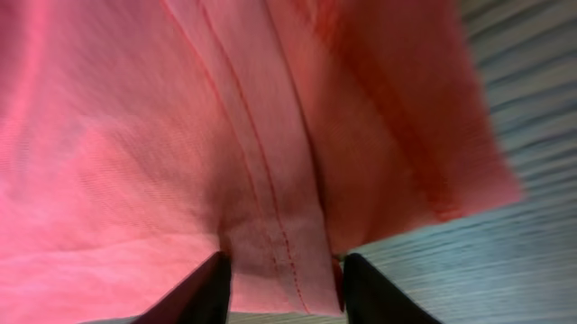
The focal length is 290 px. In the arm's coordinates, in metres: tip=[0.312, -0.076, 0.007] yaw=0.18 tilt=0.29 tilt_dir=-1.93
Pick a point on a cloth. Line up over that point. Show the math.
Cloth: at (259, 129)
Spot straight below the gripper: (286, 263)
Error right in the image ≈ -0.009 m
Error up in the image ≈ 0.045 m
Image right, in the arm's axes = (cos(yaw), sin(yaw)) = (cos(0.18), sin(0.18)) = (0.984, 0.179)
Image up, in the arm's axes = (-sin(yaw), cos(yaw)) = (-0.179, 0.984)
Move = error right × image right + error up × image up = -0.009 × (0.984, 0.179) + 0.045 × (-0.179, 0.984) = (-0.017, 0.043) m
Target = tip + move = (0.312, -0.076) + (-0.017, 0.043) = (0.295, -0.033) m
Distance to move = √((-0.017)² + 0.043²) = 0.046 m
Lined up before moving (within 0.02 m)? 0.046 ≥ 0.02, so no
